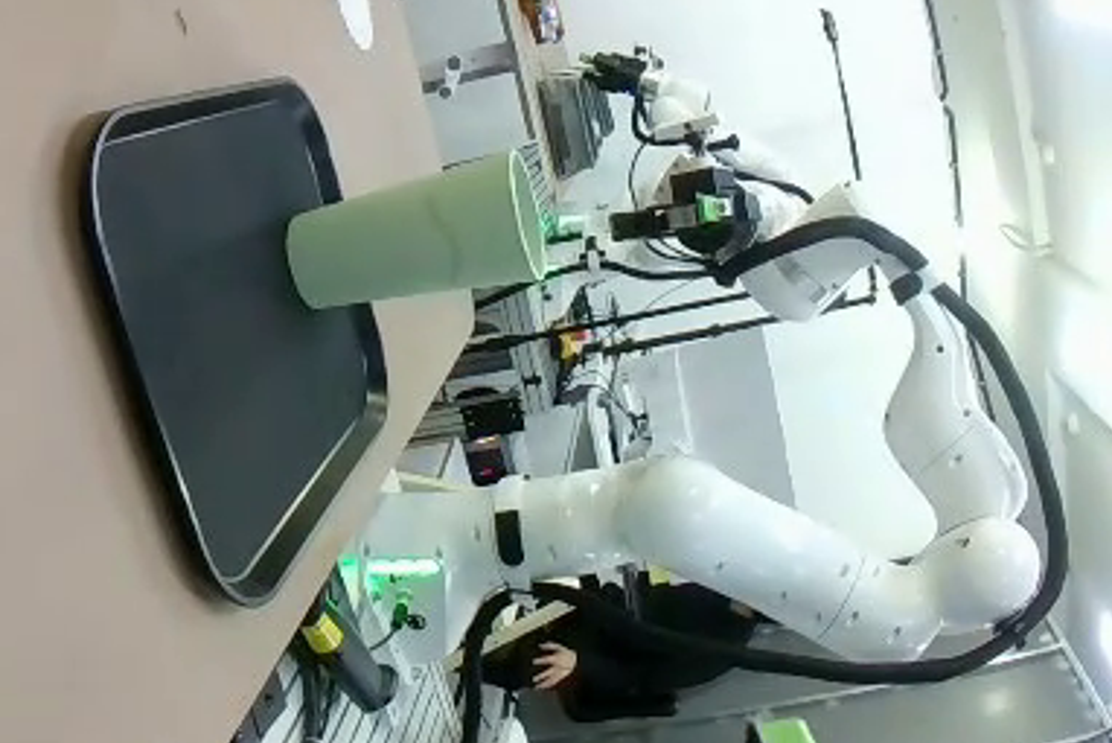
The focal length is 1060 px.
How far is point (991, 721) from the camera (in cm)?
363.2
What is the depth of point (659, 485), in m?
1.021
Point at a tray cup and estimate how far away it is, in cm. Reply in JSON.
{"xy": [420, 231], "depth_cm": 65.0}
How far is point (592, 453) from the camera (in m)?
2.788
